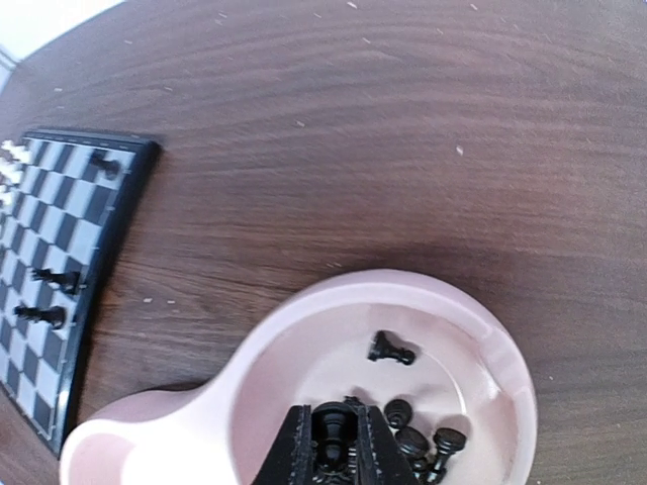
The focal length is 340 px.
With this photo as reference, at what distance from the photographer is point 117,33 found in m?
0.35

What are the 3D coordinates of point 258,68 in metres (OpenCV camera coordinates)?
(-0.057, -0.140, 0.252)

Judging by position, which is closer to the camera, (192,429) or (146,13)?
(192,429)

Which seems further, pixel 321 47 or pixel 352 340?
pixel 321 47

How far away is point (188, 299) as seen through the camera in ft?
0.68

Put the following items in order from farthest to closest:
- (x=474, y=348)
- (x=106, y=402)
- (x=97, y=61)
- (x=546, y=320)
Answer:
(x=97, y=61), (x=106, y=402), (x=546, y=320), (x=474, y=348)

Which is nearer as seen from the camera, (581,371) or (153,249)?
(581,371)

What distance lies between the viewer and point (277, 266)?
0.20 m

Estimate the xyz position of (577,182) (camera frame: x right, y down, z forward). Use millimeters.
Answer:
(156, -36, 174)

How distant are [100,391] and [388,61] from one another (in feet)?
1.08

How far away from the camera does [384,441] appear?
72 millimetres

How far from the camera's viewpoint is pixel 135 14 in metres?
0.35

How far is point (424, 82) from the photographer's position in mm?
215

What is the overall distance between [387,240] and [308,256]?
4.6 centimetres

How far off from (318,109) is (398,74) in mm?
63

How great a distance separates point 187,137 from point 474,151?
0.21 m

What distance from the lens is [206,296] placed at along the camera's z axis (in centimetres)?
20.6

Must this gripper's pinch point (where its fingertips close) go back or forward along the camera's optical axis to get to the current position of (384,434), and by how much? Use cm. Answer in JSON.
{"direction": "back", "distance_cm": 1.8}

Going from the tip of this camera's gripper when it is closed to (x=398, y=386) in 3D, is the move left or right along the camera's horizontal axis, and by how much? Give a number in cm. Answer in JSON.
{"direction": "right", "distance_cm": 3.4}

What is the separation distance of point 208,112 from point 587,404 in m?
0.33

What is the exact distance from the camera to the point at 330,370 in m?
0.17

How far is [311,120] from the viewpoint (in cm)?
22.5

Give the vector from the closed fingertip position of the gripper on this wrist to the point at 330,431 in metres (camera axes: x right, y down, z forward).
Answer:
(-0.001, -0.004, -0.011)

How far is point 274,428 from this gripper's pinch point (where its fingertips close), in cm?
8.0

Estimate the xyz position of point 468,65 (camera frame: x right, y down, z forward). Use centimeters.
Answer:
(10.2, -12.7, 21.3)

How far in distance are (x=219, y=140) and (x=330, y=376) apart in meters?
0.18

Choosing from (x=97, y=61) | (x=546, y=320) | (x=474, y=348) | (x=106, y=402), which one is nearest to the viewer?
(x=474, y=348)
